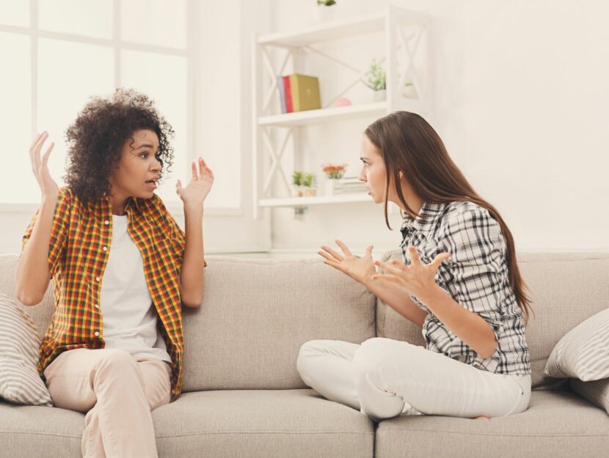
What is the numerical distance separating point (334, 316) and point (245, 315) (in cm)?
27

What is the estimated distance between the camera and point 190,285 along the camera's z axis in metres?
2.23

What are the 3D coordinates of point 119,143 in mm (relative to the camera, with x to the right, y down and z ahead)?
(-525, -242, 2186)

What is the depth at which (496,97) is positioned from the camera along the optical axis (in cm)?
327

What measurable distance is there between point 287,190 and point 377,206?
58 cm

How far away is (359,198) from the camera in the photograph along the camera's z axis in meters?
3.52

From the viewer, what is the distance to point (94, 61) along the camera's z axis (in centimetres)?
375

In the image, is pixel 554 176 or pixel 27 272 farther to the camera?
pixel 554 176

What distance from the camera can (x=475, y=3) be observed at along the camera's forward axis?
3324mm

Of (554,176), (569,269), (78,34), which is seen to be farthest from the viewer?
(78,34)

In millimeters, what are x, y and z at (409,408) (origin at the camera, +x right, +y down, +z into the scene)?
(261, 449, 1918)

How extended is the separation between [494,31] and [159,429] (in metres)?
2.27

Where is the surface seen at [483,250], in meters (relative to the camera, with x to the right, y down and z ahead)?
(0.43, 0.05, 1.85)

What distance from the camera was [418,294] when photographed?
1773mm

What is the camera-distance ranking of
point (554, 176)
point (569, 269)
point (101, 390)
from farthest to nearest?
point (554, 176), point (569, 269), point (101, 390)

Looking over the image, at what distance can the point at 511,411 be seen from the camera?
6.09 ft

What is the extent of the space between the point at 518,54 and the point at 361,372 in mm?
1911

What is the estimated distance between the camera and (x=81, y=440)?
177cm

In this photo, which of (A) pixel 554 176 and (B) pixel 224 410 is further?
(A) pixel 554 176

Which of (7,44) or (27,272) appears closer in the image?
(27,272)

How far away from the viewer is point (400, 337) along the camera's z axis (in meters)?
2.23

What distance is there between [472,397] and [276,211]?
252cm

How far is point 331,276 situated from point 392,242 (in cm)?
134
